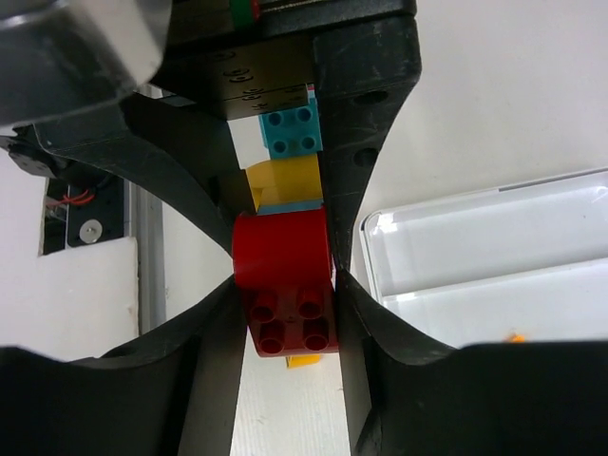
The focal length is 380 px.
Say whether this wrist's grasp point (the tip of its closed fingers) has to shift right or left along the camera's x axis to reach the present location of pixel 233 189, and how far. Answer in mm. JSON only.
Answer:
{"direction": "left", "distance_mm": 24}

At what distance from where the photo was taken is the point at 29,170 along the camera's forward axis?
1.285ft

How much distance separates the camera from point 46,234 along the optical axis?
0.474m

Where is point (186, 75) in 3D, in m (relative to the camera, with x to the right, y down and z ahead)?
(-0.029, -0.037, 0.090)

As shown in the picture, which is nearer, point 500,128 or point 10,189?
point 500,128

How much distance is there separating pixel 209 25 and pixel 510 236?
1.273ft

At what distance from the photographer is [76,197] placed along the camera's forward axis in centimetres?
47.2

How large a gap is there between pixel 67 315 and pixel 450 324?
424 millimetres

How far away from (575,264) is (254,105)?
1.228 ft

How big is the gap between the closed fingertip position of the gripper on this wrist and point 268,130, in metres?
0.089

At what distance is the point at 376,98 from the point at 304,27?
0.072ft

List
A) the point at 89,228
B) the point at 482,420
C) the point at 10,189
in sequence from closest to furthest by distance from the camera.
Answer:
the point at 482,420 → the point at 89,228 → the point at 10,189

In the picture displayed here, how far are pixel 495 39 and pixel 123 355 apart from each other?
542mm

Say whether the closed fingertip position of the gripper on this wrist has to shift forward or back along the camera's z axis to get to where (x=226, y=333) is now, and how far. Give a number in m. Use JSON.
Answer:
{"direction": "back", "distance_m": 0.045}

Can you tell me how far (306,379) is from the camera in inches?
14.82

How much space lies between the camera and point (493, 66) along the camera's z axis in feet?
1.477

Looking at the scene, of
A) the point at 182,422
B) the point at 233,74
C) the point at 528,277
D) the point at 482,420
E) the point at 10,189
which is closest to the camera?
the point at 482,420

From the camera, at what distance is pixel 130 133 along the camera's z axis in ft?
0.267

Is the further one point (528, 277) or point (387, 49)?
point (528, 277)

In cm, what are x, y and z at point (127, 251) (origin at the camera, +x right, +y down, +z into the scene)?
(-21.3, 2.5, 44.7)

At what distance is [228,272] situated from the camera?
0.422 meters

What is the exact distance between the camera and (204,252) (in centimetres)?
43.4

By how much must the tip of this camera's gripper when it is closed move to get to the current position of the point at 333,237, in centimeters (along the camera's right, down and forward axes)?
(1.6, -1.6, 0.1)

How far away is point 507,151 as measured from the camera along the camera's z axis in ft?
1.367

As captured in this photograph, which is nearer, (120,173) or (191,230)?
(120,173)

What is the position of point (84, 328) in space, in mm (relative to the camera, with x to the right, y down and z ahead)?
(-254, 111, 425)

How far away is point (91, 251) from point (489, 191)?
17.82 inches
